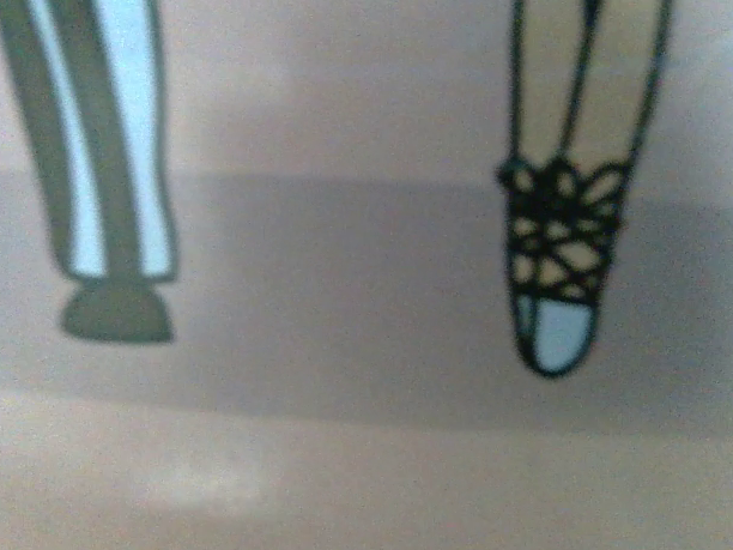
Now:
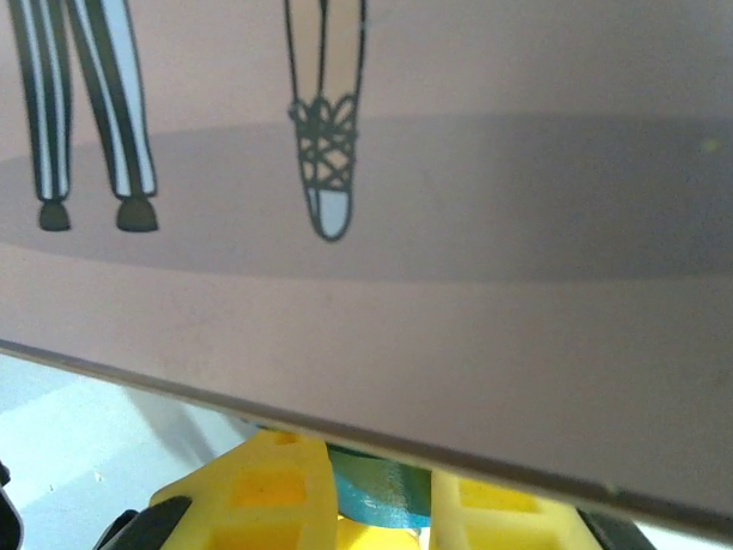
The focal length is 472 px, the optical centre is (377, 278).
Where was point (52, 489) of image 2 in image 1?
out of view
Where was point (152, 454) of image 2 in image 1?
out of view
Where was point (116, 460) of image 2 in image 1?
out of view
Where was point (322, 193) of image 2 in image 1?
moved
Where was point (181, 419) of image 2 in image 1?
out of view
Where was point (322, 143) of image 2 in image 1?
moved
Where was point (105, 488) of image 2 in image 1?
out of view
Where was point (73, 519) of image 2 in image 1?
out of view
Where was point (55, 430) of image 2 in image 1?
out of view
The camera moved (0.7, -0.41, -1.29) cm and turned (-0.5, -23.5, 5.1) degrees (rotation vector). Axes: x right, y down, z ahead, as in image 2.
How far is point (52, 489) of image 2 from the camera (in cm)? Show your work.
Same point in image 1: out of view, so can't triangulate
Depth by eye ≈ 25.6 cm
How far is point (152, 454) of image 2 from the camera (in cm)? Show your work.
Same point in image 1: out of view, so can't triangulate
Depth by eye ≈ 20.4 cm
